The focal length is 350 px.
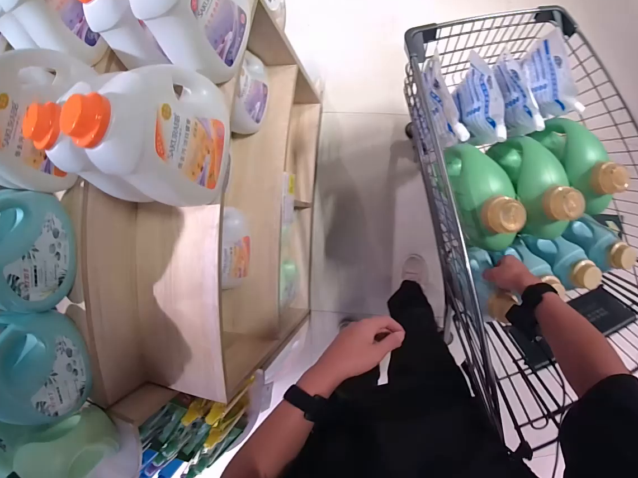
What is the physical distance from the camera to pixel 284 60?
2.786 feet

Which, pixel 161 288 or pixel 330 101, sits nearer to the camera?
pixel 161 288

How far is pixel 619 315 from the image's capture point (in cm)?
49.3

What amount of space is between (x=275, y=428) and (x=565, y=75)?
767 millimetres

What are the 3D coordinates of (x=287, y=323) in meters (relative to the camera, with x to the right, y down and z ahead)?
(-0.109, 0.272, 1.094)

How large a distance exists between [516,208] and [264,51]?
2.430 feet

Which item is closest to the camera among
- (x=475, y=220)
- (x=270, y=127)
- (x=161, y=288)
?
(x=475, y=220)

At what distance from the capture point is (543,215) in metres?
0.520

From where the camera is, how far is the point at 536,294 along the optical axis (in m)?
0.438

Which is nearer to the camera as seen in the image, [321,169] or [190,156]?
[190,156]

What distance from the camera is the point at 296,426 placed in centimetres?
37.1

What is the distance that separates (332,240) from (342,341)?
0.926 metres

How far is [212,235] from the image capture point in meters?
0.582

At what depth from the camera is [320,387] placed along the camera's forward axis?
1.305 ft

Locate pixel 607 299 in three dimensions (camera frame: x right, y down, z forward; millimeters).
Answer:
(623, 150, 552)

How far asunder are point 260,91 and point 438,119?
1.530ft

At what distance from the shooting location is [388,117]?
1281 mm

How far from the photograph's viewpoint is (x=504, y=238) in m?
0.530

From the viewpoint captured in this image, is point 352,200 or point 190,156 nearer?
point 190,156

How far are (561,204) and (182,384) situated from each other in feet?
2.561

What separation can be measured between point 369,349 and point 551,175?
1.437ft

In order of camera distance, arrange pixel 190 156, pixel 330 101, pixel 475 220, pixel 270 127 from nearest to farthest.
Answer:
1. pixel 190 156
2. pixel 475 220
3. pixel 270 127
4. pixel 330 101

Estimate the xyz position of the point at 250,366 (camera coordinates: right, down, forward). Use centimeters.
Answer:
(-17.6, 30.3, 78.3)
